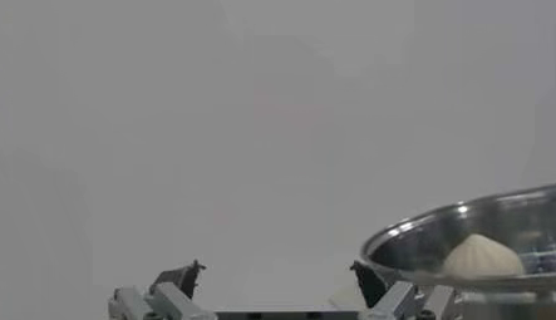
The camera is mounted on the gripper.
point x=8, y=175 → the steamer at x=555, y=282 length: 73 cm
point x=423, y=231 depth: 46 cm
nearer item, point x=62, y=311 vs the steamer at x=555, y=282: the steamer at x=555, y=282
point x=259, y=63 depth value: 69 cm
point x=8, y=175 distance from viewpoint: 65 cm
